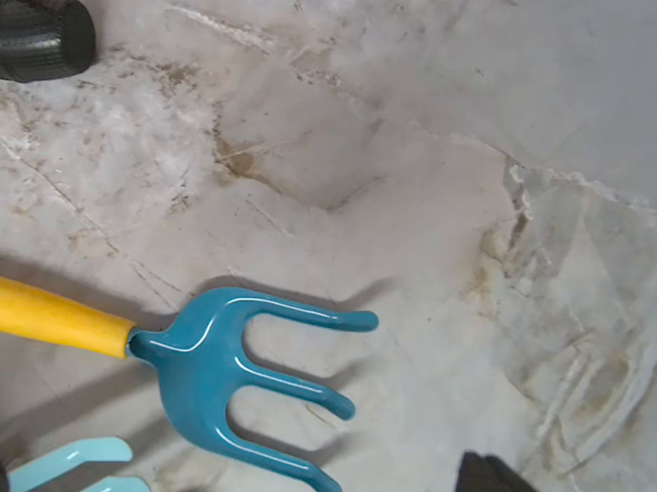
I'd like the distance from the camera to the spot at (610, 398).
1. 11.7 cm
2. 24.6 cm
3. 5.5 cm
2
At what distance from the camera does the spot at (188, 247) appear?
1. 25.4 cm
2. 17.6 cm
1
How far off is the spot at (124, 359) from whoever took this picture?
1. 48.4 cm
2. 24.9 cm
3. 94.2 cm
2
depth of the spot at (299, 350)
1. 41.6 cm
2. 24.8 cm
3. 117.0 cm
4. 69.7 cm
2
